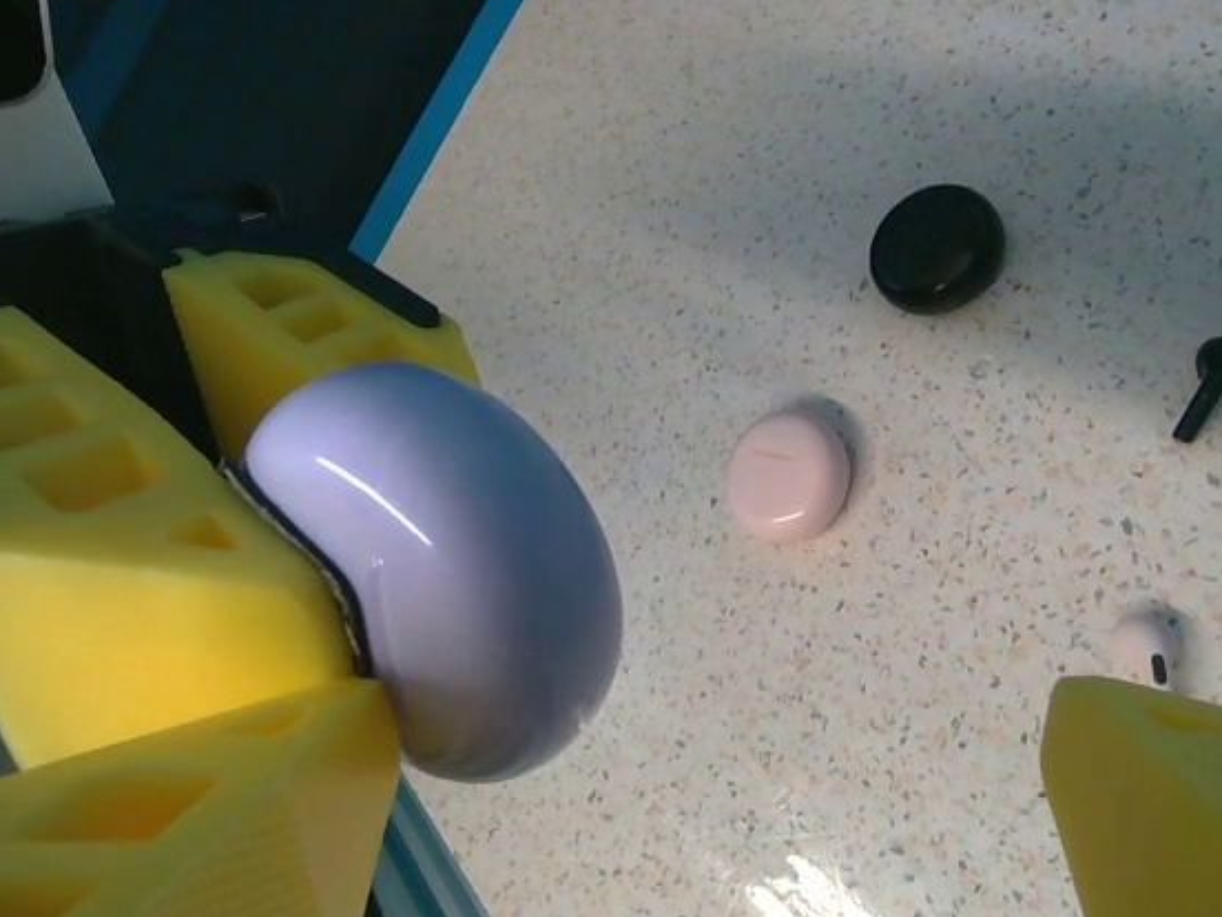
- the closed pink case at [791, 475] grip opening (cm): 4.7
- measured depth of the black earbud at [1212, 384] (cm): 24.3
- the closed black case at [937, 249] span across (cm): 4.7
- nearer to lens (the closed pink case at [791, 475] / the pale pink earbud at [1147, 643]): pale pink earbud
